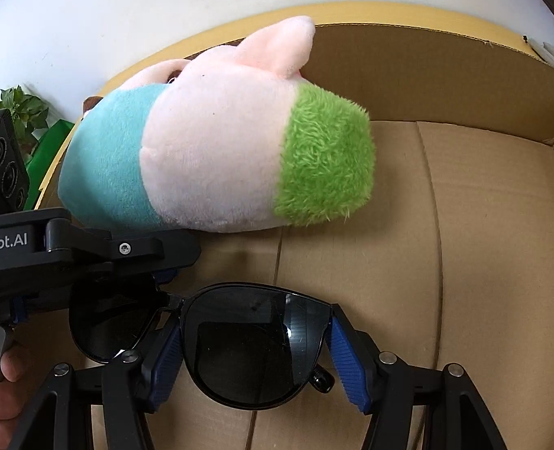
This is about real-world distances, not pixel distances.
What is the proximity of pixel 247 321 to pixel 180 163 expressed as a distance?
0.226 feet

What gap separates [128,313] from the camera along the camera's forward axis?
0.331ft

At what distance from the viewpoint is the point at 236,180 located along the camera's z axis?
0.088 meters

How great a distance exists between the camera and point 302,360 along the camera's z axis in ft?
0.296

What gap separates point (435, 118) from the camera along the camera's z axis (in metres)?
0.146

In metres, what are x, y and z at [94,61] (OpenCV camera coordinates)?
(-0.494, -0.478, 0.449)

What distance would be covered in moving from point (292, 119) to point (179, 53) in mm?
467

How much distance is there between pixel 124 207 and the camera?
0.344ft

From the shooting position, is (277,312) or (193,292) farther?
(193,292)

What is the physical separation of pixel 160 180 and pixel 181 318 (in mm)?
58

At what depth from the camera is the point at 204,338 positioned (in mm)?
92

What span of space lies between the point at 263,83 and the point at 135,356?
0.105 meters

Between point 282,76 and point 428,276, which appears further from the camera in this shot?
point 428,276

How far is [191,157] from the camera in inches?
3.41

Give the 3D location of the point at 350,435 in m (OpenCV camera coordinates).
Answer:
(0.040, 0.103, 0.088)

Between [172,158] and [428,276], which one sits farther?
[428,276]

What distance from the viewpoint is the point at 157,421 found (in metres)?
0.110
